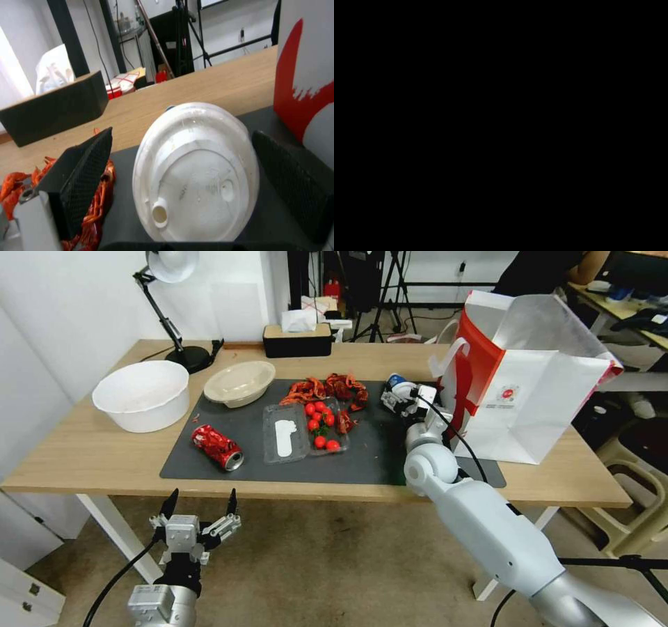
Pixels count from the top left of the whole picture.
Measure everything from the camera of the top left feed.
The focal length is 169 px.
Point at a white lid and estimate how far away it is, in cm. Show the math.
Location: (194, 174)
Opposite edges: (133, 172), (258, 172)
Span in pixels = 258 - 133 = 125 px
True span: about 8.7 cm
Depth = focal length * true span / span in pixels = 169 * 8.7 / 125 = 11.8 cm
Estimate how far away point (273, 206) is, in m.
0.145
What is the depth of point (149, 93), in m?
0.446
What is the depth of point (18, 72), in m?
0.472
